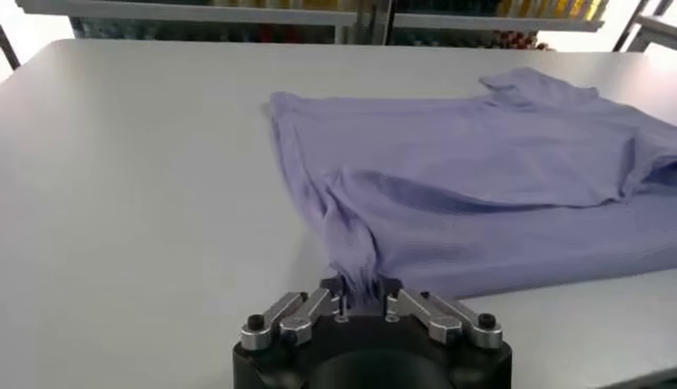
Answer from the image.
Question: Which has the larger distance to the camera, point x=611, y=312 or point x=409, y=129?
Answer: point x=409, y=129

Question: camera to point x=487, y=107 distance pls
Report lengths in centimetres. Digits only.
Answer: 47.3

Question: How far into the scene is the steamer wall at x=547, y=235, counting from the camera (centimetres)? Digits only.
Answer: Not in frame

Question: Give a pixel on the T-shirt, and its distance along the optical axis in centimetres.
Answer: x=476, y=180, 34.6 cm

